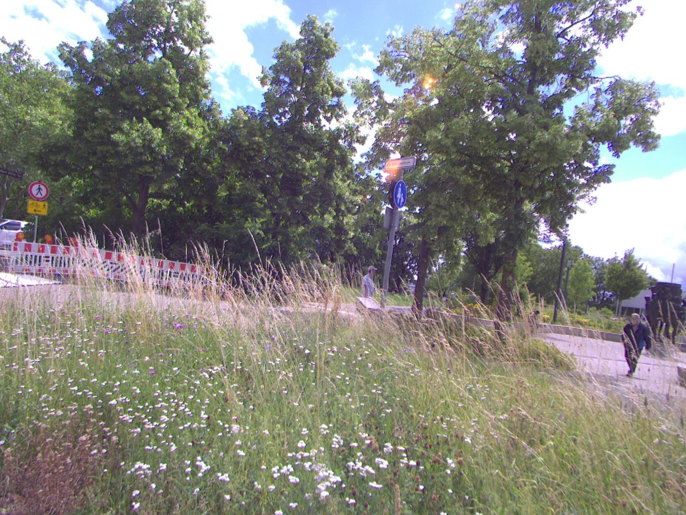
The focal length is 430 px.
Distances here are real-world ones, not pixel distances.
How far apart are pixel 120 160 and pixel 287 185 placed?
21.0ft

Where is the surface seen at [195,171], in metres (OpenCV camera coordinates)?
(-5.76, -3.23, 16.87)

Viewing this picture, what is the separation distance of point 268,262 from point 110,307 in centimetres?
1133

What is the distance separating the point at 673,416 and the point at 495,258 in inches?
844

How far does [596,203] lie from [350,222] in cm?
1491

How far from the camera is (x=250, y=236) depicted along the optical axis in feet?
53.6

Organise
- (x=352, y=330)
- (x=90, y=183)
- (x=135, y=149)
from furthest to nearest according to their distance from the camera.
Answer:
(x=90, y=183) > (x=135, y=149) > (x=352, y=330)

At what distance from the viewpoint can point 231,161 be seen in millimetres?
16753

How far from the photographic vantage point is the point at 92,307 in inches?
192

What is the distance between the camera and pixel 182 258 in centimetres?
1671

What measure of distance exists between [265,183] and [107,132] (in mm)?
6062

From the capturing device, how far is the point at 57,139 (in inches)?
608

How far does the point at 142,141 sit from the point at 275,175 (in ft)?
21.6

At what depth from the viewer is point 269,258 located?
1663 centimetres

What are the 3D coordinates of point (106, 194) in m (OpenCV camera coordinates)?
(-11.36, -2.91, 20.59)

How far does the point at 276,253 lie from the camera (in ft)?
58.1

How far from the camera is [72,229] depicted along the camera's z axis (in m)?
18.2

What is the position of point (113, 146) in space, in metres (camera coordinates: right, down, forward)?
(-8.45, -3.90, 15.79)

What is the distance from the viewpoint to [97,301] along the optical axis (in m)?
5.07

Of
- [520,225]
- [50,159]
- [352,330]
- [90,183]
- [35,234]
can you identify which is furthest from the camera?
[90,183]

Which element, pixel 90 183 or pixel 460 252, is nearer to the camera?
pixel 460 252

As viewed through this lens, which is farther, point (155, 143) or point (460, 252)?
point (460, 252)

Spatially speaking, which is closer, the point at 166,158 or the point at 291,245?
the point at 166,158
